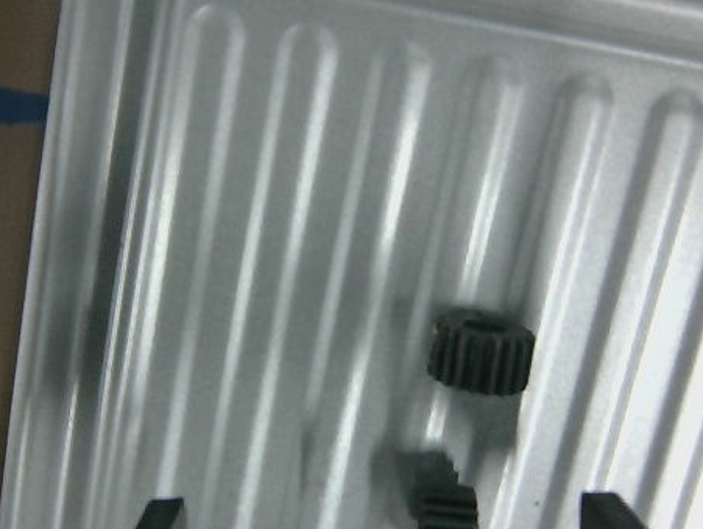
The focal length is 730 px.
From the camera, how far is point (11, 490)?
174mm

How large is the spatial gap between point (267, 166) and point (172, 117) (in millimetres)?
24

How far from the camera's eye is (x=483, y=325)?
158 mm

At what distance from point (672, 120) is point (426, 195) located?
0.055 m

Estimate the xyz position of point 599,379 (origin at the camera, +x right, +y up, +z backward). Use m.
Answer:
(0.057, -0.026, -0.169)

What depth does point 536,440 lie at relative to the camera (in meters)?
0.172

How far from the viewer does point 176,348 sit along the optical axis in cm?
17.0

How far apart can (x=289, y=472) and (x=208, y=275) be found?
5.1cm

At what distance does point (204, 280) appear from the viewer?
0.548 ft

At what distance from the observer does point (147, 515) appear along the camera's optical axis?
13.1 centimetres

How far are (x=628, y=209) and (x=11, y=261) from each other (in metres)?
0.142

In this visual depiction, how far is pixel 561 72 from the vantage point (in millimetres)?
158

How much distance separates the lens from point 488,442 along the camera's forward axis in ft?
0.565

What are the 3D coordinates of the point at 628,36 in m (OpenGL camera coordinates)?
(0.059, 0.049, -0.156)

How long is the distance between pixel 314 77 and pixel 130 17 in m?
0.042

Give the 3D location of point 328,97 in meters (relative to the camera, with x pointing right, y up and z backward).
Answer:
(-0.005, 0.037, -0.160)

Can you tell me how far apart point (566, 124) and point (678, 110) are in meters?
0.024

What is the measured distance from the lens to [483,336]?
5.95 inches
